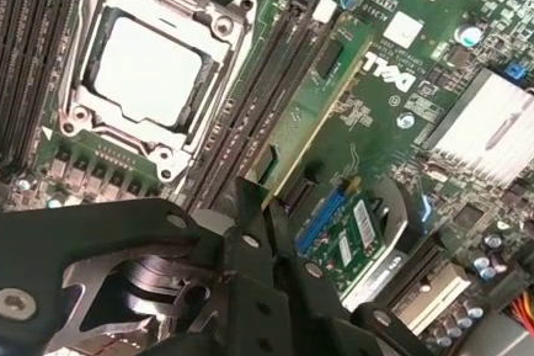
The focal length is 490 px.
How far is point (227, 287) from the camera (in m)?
0.102
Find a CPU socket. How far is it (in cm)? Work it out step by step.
Location: (159, 53)
Edges: (79, 27), (227, 97)
Apparent size = sqrt((227 - 79)**2 + (97 - 27)**2) = 164 px
Physical size ~ 7.6 cm
Distance from the camera = focal length * physical size / apparent size = 490 * 7.6 / 164 = 22.7 cm
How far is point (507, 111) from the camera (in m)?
0.218
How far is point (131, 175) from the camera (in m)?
0.267
